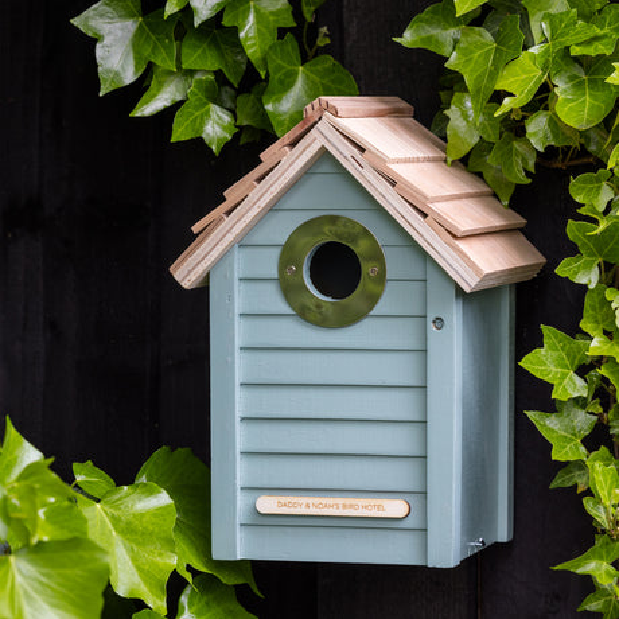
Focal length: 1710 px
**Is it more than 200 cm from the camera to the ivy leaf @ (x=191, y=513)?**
No.

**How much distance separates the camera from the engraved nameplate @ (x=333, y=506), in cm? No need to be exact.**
95 cm.

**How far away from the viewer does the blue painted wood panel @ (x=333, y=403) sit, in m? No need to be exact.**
0.95 m.

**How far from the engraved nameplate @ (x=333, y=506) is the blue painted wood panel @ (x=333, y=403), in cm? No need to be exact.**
6 cm.

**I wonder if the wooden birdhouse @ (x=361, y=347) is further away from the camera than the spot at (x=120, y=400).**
No.

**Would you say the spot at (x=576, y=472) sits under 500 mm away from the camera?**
No.

